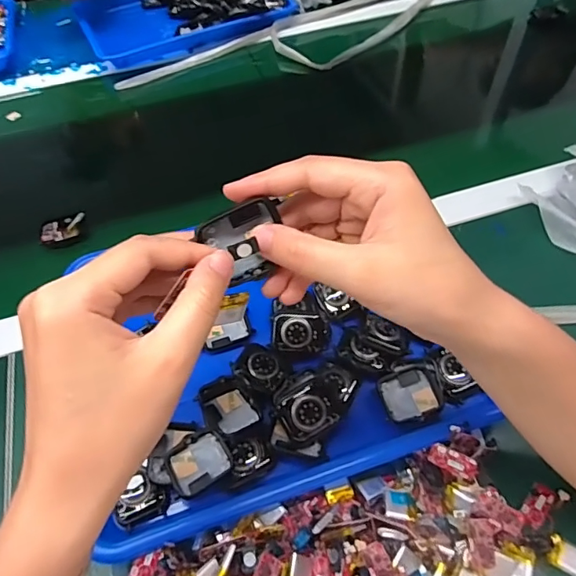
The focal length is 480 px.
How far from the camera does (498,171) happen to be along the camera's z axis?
0.986 m

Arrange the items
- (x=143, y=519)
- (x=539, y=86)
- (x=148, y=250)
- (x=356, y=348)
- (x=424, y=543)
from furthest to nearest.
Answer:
(x=539, y=86), (x=356, y=348), (x=143, y=519), (x=424, y=543), (x=148, y=250)

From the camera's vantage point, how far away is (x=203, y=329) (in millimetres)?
200

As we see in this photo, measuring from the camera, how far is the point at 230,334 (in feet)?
1.341

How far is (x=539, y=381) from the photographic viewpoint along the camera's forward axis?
0.247 m

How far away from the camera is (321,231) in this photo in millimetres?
257

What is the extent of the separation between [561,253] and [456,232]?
0.095m

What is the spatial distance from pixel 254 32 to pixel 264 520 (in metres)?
0.650

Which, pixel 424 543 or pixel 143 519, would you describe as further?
pixel 143 519

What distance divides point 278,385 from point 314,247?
0.587 feet

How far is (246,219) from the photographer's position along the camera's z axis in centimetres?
23.6

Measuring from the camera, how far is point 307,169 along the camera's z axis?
8.74 inches

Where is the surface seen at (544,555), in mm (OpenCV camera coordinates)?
(165, 170, 338)

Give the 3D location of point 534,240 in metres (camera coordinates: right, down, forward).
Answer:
(0.240, -0.049, 0.475)

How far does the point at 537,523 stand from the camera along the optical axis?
350 millimetres

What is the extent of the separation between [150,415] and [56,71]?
0.682 m

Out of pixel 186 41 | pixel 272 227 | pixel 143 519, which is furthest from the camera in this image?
pixel 186 41

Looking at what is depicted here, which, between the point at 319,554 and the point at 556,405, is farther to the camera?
the point at 319,554

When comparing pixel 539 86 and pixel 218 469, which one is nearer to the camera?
pixel 218 469

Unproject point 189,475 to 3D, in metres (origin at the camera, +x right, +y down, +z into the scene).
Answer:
(-0.068, 0.126, 0.344)

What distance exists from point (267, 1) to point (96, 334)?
70.9 cm

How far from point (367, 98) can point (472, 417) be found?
1.644m

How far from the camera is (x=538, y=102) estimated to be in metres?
1.234
